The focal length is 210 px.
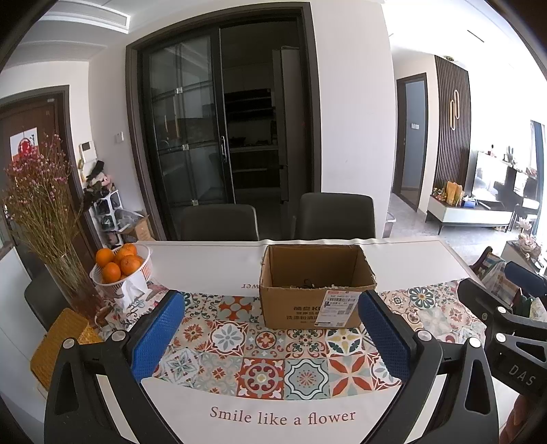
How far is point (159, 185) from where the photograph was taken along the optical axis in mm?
1744

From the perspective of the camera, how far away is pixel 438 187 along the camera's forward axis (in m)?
2.14

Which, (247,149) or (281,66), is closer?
(281,66)

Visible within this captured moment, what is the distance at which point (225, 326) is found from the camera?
488mm

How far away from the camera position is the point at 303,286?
0.58m

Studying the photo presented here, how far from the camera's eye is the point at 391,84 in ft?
3.60

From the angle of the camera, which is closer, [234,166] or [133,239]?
[133,239]

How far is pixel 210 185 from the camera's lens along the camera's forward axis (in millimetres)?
1753

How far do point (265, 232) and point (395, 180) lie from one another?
2774 mm

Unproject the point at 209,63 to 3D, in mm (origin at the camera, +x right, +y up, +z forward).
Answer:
(-490, 1331, 1208)

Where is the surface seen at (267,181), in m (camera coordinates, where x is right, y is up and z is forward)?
(-0.061, 0.859, 3.491)

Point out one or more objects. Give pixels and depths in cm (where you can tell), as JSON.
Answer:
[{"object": "patterned table mat", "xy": [259, 345], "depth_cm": 43.7}, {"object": "open cardboard box", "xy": [316, 285]}, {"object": "woven yellow mat", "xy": [57, 341]}]

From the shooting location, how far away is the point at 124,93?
3.949ft

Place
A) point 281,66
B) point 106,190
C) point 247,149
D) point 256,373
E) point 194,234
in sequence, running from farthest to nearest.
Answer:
1. point 247,149
2. point 106,190
3. point 281,66
4. point 194,234
5. point 256,373

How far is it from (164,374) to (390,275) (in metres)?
0.70

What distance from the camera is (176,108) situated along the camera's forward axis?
4.628ft

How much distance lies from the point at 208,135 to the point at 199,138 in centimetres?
8.0

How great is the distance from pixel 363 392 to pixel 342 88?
163.4 centimetres
